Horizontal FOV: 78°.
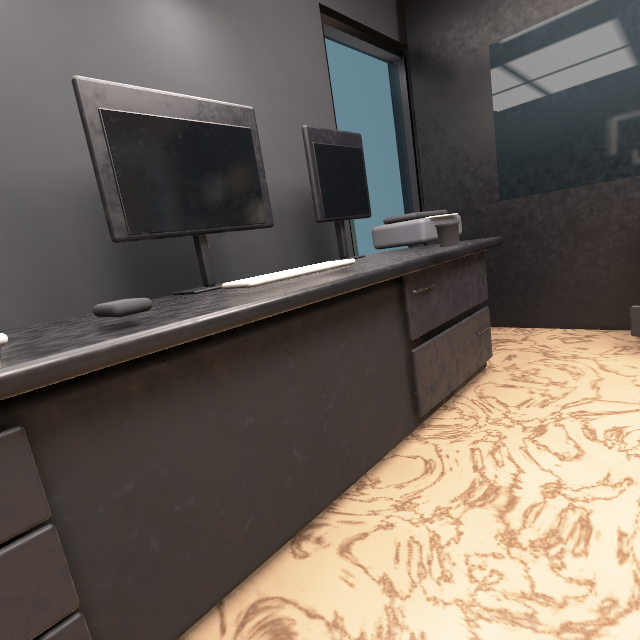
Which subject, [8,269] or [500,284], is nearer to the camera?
[8,269]

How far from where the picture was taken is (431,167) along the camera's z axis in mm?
3201

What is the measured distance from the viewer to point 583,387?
6.206 ft

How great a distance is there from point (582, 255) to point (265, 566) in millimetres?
2713

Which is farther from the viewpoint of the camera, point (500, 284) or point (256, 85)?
point (500, 284)

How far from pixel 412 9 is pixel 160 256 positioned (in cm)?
280.4

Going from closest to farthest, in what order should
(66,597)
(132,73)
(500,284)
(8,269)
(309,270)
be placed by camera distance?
(66,597)
(309,270)
(8,269)
(132,73)
(500,284)

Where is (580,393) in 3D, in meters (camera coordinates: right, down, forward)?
(1.212, 0.342, 1.837)

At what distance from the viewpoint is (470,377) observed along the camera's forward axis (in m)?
2.133

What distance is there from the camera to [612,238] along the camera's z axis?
253.0 centimetres

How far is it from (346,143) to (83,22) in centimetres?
125.7

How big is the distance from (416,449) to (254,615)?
85.2cm

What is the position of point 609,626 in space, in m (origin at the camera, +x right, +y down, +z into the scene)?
(0.599, 0.634, 0.816)

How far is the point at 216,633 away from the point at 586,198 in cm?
299.1

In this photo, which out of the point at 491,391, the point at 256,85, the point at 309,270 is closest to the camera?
the point at 309,270

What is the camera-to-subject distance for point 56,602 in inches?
27.81

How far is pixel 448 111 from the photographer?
3010 mm

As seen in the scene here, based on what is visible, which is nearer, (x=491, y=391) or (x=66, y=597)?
(x=66, y=597)

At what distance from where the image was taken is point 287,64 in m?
2.314

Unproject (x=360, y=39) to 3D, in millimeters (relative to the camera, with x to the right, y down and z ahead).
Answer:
(294, -2036, 2864)

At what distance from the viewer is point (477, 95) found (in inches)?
112.22

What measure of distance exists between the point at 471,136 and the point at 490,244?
4.375 ft

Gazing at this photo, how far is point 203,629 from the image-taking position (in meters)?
0.954
